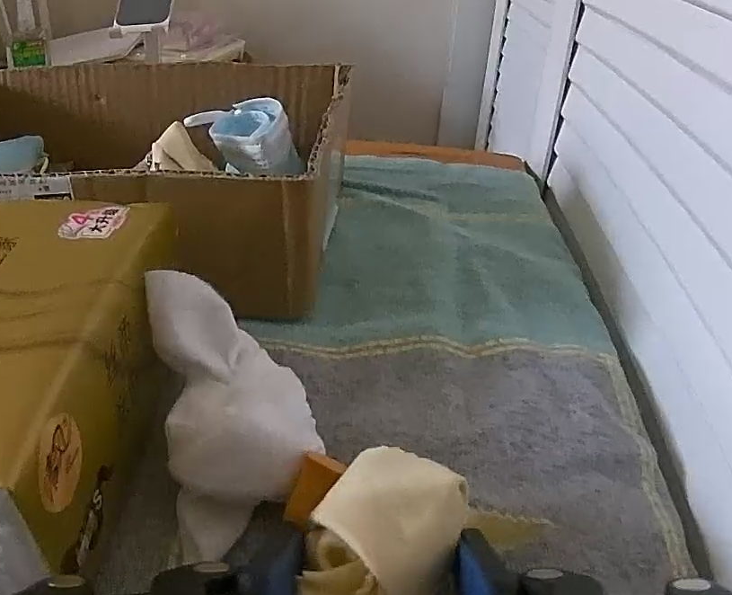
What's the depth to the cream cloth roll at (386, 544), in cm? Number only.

12.8

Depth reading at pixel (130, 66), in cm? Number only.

33.8

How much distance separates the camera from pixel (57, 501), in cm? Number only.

13.7

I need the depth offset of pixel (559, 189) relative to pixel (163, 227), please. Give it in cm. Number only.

18.8

